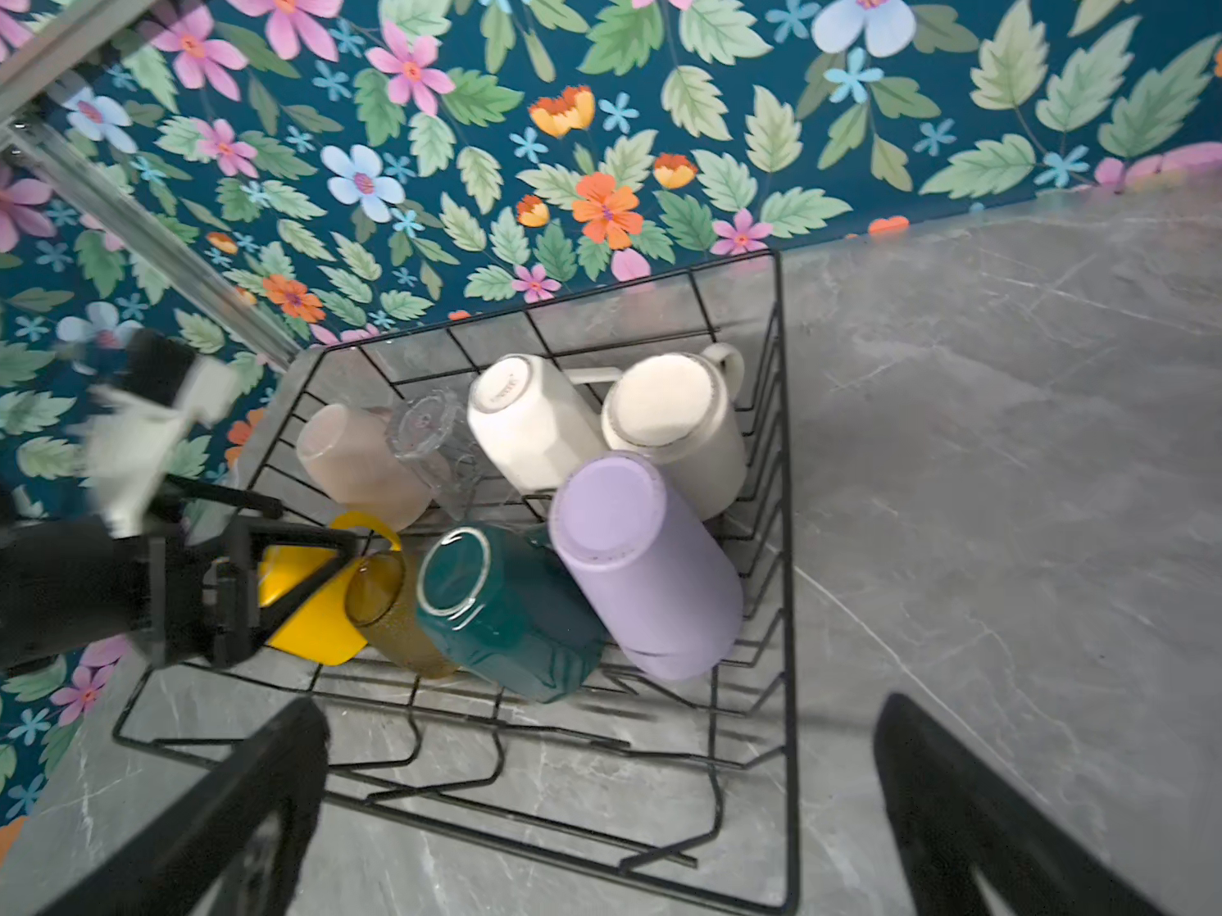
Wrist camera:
[request] To end up at the dark green mug at (506, 617), should the yellow mug at (315, 634) be nudged left or right?
a: right
b: left
[reply] a
[request] Where is the yellow mug at (315, 634) relative to the dish rack at (659, 801) in the image, left or right?
a: right
b: left
[reply] b
[request] The yellow mug at (315, 634) doesn't move, so does the lilac tumbler have to travel farther from the camera or closer to the camera to get to it?
a: farther
b: closer
[reply] a
[request] Which horizontal direction in the frame leads the yellow mug at (315, 634) to the lilac tumbler?
a: right
b: left
[reply] a
[request] To land on the dish rack at (659, 801), should the lilac tumbler move up or down on screen?
a: down
b: up
[reply] a
[request] Is the lilac tumbler narrow enough to fit between the fingers when they open to 10cm?
a: No
b: Yes
[reply] b
